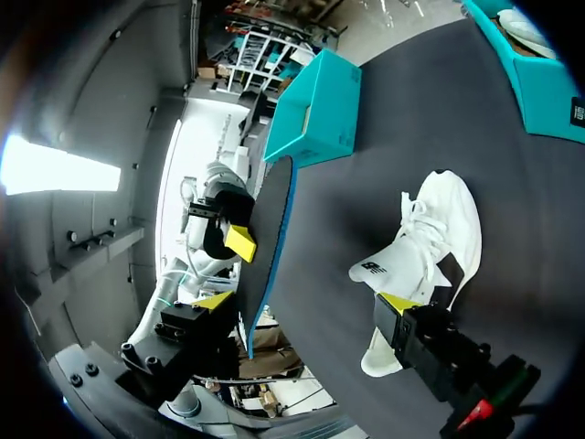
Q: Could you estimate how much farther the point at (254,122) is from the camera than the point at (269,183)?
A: 112.7 in
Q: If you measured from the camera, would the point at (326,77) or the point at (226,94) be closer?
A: the point at (326,77)
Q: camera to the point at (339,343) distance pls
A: 15.9 in
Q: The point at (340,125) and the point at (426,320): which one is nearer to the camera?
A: the point at (426,320)
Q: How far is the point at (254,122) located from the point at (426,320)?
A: 145.1 in
